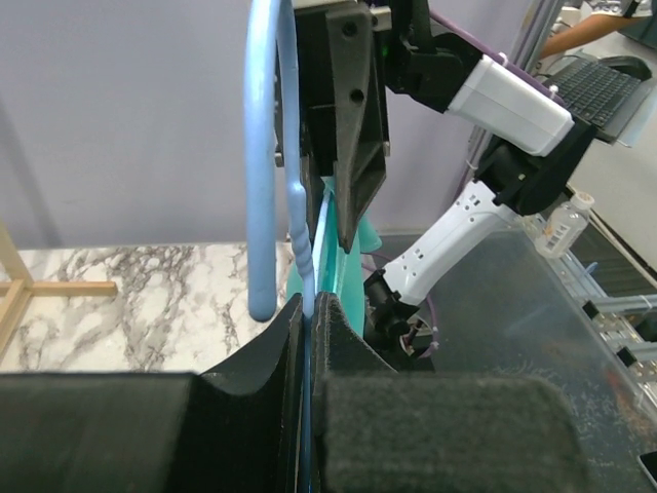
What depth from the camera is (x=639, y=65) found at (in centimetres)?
84.2

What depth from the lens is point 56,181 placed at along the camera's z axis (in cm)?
69.9

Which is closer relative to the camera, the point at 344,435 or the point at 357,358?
the point at 344,435

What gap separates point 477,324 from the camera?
76.6cm

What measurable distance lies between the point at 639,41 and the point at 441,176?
1.854 metres

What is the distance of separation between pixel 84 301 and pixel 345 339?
720 mm

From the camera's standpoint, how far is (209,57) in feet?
1.973

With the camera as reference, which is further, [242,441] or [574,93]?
[574,93]

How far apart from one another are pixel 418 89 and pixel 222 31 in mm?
393

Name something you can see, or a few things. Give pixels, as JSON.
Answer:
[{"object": "light-blue wire hanger", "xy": [262, 154]}]

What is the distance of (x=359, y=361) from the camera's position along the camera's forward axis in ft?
0.276

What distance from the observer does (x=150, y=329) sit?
659 millimetres

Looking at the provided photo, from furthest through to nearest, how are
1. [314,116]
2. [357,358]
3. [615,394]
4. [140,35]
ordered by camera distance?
[615,394] → [140,35] → [314,116] → [357,358]

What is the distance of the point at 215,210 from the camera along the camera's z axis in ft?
2.647

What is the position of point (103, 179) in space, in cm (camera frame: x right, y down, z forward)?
(-40.9, -13.0, 71.3)

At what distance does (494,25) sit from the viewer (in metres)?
0.653

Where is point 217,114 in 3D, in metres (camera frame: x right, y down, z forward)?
(-0.192, -0.229, 0.667)

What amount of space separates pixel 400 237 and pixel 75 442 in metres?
0.897
